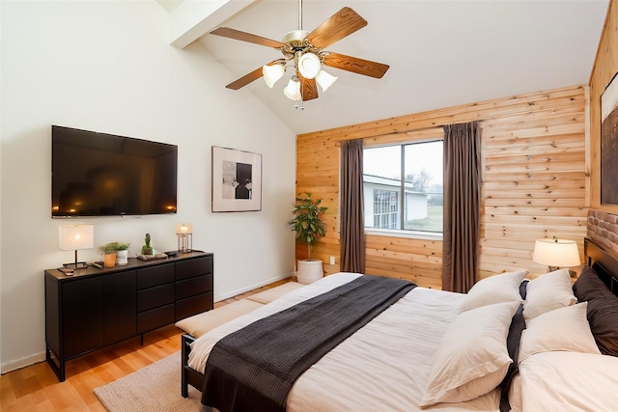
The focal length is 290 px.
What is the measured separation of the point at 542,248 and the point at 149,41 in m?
4.56

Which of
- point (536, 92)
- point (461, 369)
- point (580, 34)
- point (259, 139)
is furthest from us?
point (259, 139)

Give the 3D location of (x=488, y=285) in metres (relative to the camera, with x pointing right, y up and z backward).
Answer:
(1.32, -0.59, -2.17)

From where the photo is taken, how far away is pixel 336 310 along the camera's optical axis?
214cm

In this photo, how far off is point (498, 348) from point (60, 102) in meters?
3.73

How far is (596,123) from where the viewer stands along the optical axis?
8.87 feet

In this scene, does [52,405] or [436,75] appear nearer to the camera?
[52,405]

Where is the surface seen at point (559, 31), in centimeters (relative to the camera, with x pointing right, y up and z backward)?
(220, 154, -257)

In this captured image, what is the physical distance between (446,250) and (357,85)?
2444 millimetres

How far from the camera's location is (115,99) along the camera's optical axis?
303 cm

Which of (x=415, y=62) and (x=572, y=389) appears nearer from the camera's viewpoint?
(x=572, y=389)

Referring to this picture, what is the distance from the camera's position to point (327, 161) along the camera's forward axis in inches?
198

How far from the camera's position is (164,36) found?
3420 mm

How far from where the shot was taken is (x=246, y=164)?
4438 mm

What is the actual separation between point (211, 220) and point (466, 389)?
3.46 meters

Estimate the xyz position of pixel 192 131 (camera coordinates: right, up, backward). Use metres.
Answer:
(-1.49, 0.95, -3.75)

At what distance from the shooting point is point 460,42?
291 cm

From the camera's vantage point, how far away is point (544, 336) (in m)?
1.35

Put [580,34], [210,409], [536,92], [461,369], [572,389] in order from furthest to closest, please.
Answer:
[536,92] > [580,34] > [210,409] > [461,369] > [572,389]

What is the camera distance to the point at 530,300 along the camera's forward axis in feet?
6.17

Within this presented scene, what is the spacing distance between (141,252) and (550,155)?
14.9 feet

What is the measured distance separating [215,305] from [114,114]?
101 inches

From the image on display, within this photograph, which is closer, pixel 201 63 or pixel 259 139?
pixel 201 63
